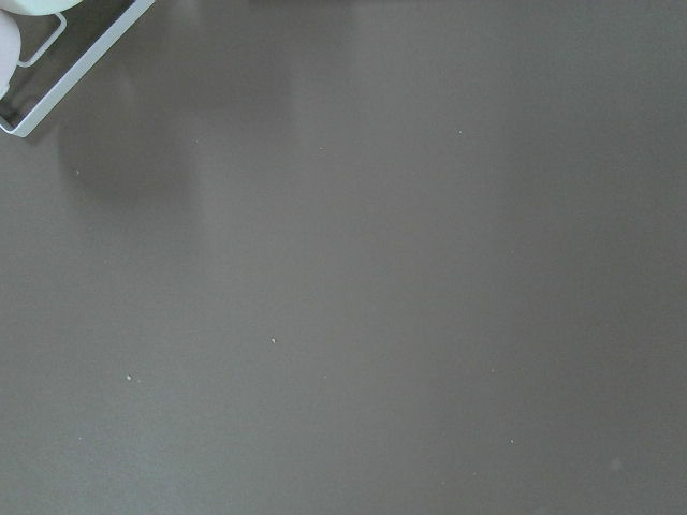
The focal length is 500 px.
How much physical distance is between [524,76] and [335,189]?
6.17 inches

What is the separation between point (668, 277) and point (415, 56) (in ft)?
0.795

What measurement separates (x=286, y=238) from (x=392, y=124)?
0.112 m

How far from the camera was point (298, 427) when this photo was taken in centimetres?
36.9

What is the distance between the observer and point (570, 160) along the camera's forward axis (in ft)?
1.175

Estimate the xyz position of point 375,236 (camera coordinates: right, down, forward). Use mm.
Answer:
(23, -17, 363)

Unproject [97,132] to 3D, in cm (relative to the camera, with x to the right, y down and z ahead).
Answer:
(-17.9, -9.3, 36.2)

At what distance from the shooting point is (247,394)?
14.53 inches

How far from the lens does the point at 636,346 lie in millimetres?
363

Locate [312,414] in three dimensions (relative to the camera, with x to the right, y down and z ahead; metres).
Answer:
(-0.023, 0.114, 0.369)

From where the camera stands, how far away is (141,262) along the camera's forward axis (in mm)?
366

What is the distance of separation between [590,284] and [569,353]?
0.172 feet

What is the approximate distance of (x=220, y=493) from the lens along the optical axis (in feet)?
1.221

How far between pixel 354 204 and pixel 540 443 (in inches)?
8.77

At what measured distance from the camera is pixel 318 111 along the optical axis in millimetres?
359

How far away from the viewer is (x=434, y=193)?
1.184ft

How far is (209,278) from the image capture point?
0.366 metres

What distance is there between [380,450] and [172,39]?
0.335 metres
